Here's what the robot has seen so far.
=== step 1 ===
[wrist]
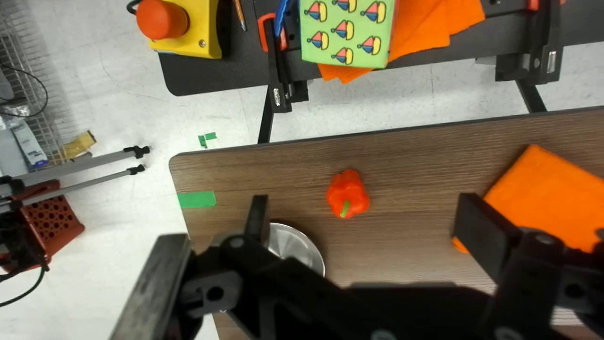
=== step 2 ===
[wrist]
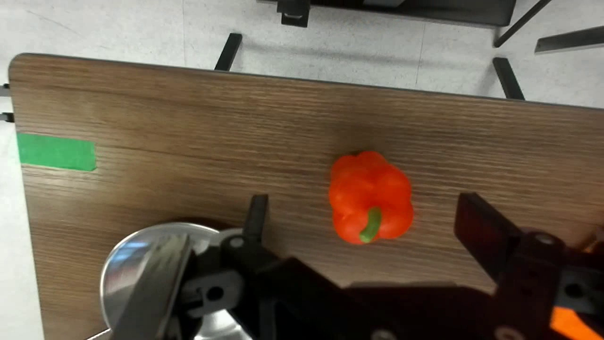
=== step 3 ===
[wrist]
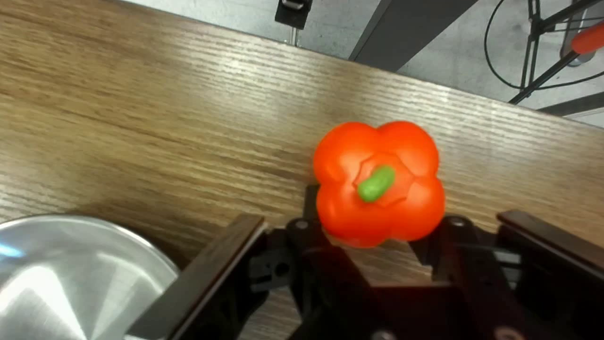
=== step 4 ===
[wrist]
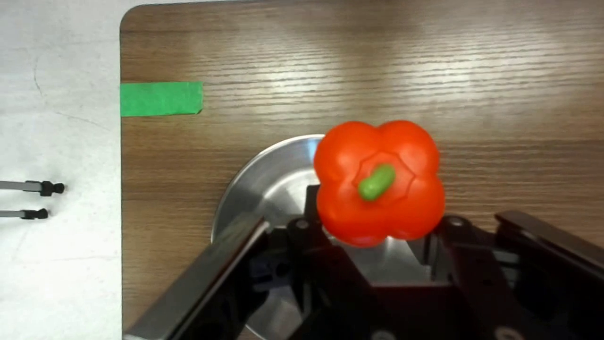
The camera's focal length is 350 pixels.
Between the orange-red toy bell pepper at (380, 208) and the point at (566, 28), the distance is 224 millimeters.
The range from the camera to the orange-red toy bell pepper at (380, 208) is 114 millimeters.
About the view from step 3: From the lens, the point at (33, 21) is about 169 millimeters away.
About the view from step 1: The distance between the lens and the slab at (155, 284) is 94 millimeters.
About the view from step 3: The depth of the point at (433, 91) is 175 millimeters.
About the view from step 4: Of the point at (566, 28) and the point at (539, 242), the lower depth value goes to the point at (539, 242).
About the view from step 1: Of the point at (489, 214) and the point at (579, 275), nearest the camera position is the point at (579, 275).
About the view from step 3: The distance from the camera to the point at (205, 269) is 100 millimeters.
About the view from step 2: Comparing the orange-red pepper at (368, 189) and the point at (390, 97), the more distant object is the point at (390, 97).
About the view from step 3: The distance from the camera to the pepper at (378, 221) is 116 millimeters.
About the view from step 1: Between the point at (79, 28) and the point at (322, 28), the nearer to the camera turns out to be the point at (322, 28).
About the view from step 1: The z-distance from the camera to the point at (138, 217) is 1435 millimeters.
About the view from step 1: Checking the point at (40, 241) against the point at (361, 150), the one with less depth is the point at (361, 150).
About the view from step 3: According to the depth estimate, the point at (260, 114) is 173 millimeters from the camera.
